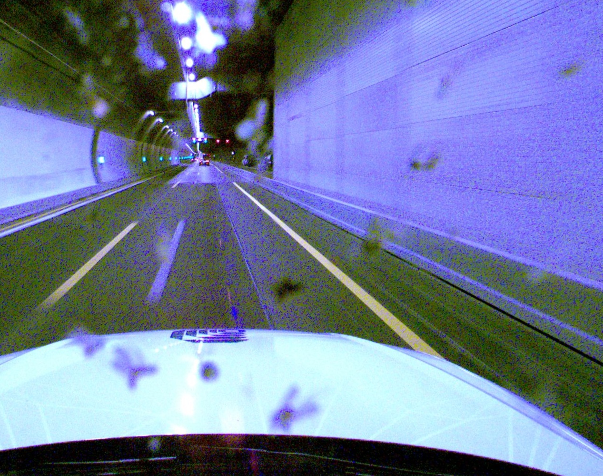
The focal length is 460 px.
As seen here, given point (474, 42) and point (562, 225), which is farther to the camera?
point (474, 42)

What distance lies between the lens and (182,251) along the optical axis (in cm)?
737

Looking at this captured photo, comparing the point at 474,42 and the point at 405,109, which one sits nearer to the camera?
the point at 474,42

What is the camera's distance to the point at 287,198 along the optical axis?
53.7 ft

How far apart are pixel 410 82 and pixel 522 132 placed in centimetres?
316

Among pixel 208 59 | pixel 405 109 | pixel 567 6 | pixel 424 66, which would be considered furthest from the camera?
pixel 208 59

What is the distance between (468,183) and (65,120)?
653 inches

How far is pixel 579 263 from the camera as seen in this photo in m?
5.34

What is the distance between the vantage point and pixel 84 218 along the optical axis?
436 inches

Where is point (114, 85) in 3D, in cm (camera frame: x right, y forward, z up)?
(-945, 2123, 748)

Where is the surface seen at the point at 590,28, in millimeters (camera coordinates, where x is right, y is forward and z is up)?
(2705, 4847, 2013)

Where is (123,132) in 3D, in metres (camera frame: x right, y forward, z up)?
(-12.87, 31.02, 7.32)

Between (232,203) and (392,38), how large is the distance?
7.41 metres

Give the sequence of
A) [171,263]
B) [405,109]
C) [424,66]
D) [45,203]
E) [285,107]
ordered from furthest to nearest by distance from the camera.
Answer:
[285,107] → [45,203] → [405,109] → [424,66] → [171,263]

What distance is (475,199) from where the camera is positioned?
6.96 meters

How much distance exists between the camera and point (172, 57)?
24.3 meters

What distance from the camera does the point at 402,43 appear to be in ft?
29.0

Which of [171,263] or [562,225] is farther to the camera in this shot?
[171,263]

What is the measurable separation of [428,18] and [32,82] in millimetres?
11819

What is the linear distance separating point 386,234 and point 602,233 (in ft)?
10.6

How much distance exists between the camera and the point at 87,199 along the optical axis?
52.1 feet

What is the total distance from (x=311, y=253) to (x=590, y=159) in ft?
12.2

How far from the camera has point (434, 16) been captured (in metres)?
7.53
